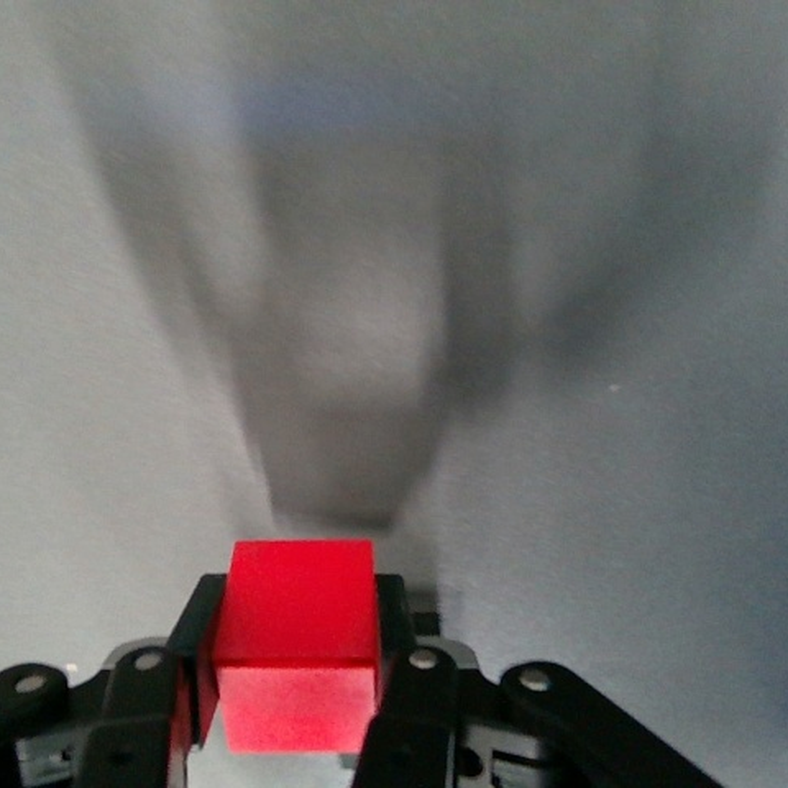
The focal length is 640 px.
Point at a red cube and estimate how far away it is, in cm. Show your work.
Location: (297, 639)
Edge pixels: (297, 542), (297, 751)
Apparent size = 751 - 542 = 209 px
Physical size ≈ 4.5 cm
Distance = focal length × physical size / apparent size = 640 × 4.5 / 209 = 13.8 cm
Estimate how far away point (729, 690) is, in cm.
21.4
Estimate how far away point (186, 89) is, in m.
0.123
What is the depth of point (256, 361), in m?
0.156
